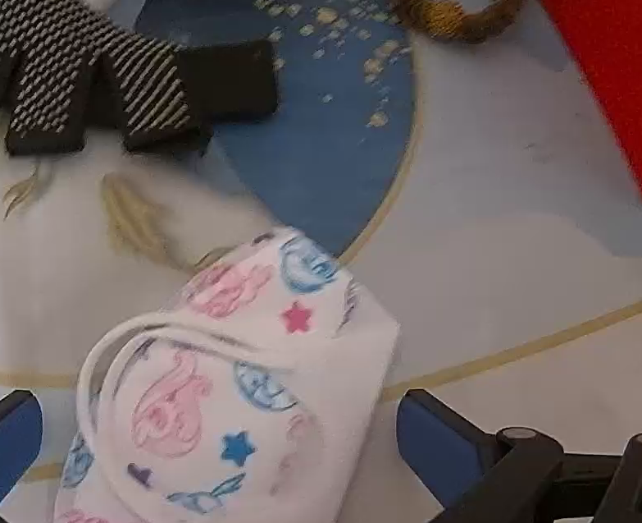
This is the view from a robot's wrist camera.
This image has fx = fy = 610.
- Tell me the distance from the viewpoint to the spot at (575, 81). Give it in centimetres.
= 22.8
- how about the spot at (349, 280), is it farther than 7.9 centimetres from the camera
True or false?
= True
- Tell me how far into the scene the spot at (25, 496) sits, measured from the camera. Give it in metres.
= 0.141
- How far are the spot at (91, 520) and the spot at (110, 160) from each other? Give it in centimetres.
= 10.9
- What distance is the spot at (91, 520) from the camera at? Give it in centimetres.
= 12.8
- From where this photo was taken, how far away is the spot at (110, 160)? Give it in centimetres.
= 18.3
